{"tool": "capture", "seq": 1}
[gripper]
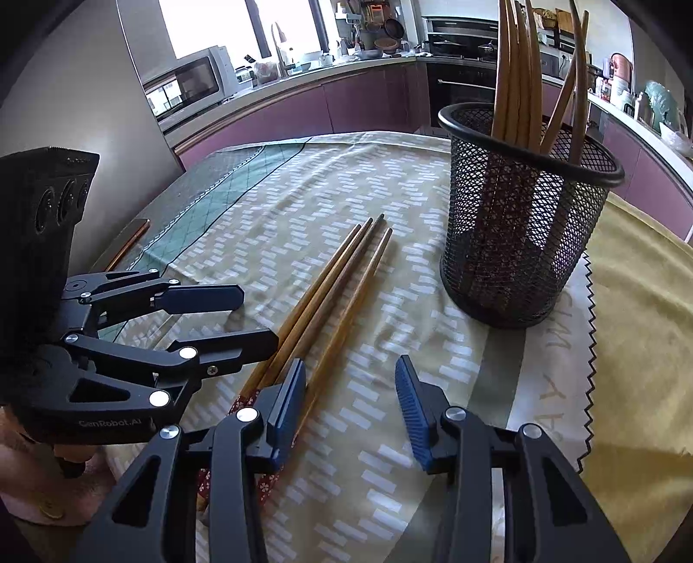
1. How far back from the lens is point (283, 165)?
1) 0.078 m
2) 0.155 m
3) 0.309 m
3
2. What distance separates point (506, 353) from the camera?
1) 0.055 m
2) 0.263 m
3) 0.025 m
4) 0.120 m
4
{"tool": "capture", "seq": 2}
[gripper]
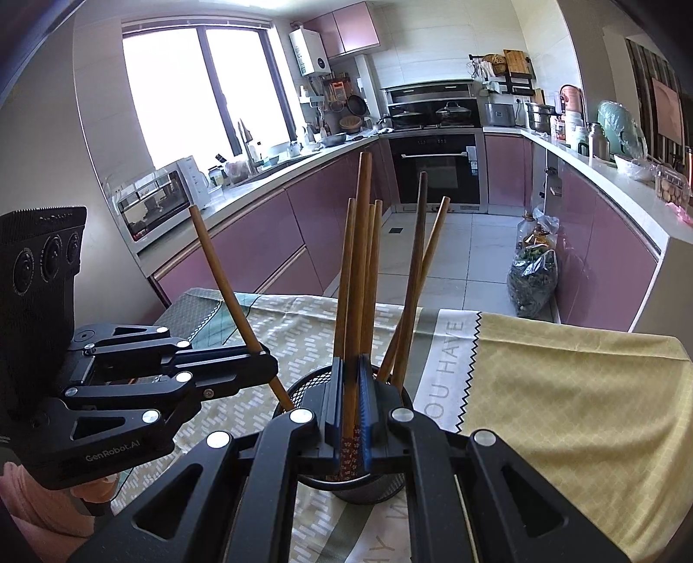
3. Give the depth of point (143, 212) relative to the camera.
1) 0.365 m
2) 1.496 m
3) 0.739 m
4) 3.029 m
3
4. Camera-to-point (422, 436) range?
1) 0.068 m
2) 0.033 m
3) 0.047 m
1
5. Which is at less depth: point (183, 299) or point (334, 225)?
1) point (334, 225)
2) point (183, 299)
2
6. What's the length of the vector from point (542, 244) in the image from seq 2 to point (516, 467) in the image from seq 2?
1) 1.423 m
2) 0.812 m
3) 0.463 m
1
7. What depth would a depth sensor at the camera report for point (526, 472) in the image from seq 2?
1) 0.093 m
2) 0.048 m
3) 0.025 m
2
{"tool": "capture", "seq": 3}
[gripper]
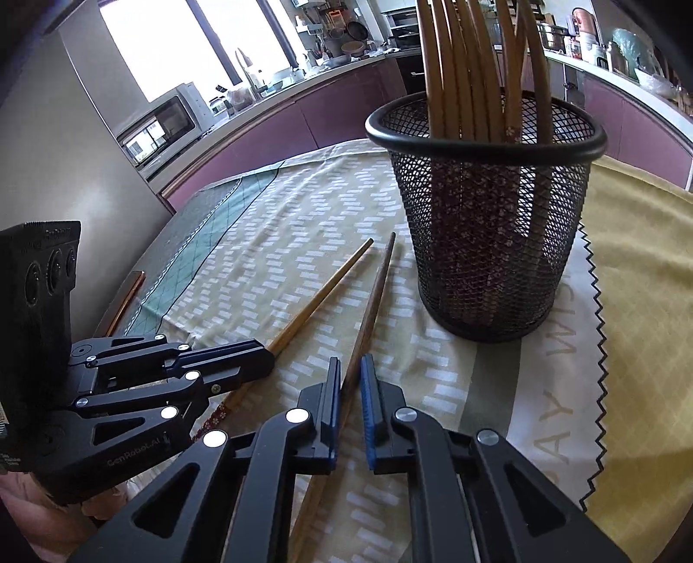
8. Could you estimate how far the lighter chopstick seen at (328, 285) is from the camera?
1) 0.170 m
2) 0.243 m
1
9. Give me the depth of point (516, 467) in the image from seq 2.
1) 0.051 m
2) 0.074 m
1
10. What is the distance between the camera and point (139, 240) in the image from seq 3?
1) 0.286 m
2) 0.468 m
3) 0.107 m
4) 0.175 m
2
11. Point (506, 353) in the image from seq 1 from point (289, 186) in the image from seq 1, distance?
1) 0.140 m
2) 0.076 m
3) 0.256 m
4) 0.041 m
3
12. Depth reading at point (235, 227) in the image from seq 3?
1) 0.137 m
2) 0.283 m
2
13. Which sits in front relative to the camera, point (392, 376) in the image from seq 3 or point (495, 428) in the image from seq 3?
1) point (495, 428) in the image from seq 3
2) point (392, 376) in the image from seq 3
1
